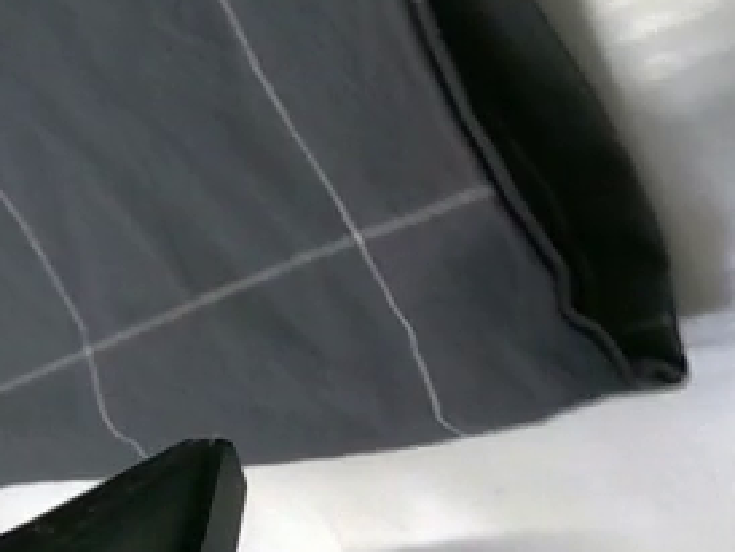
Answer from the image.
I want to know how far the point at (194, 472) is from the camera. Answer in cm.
About 14.4 centimetres
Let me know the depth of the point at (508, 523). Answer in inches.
About 8.3 inches
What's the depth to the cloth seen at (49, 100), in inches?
About 8.5 inches
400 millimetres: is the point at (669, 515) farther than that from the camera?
No
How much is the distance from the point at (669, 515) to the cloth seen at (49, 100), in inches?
About 5.6 inches
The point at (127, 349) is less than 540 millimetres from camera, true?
Yes
